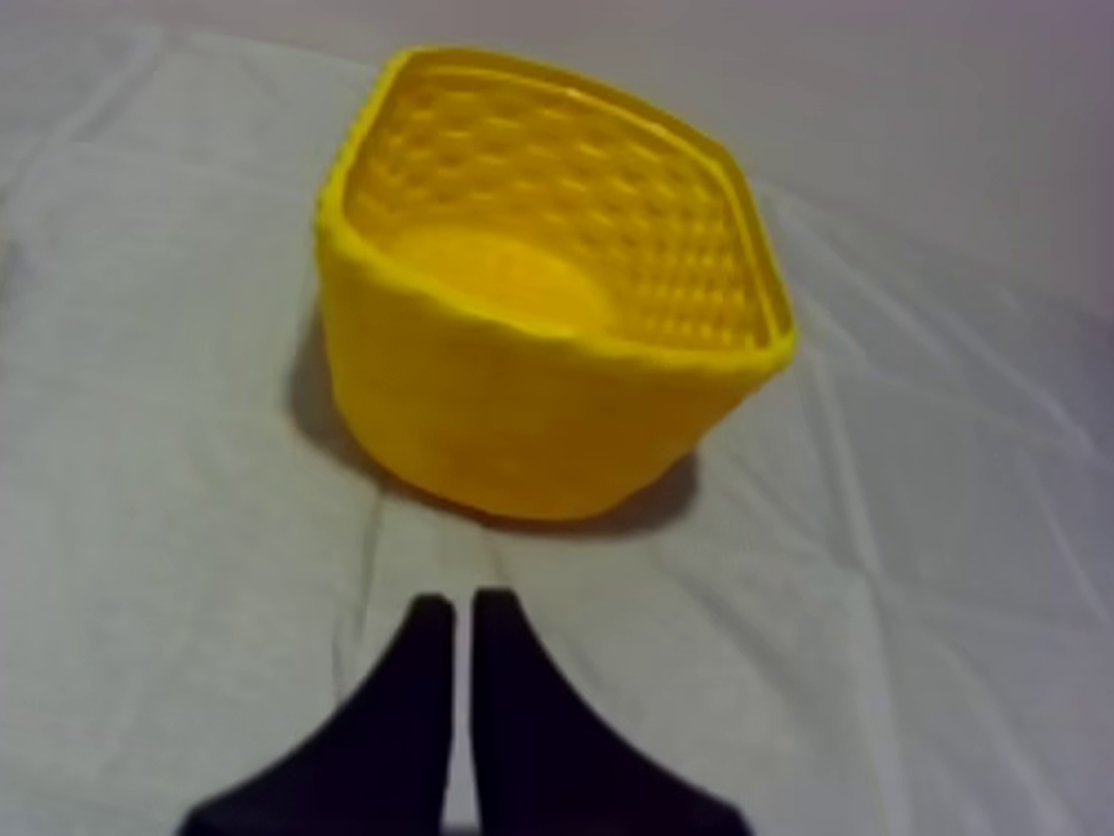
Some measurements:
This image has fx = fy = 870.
The z-distance from the camera to the yellow basket is 27 cm.
Edge to edge, the yellow basket spans 16 cm.
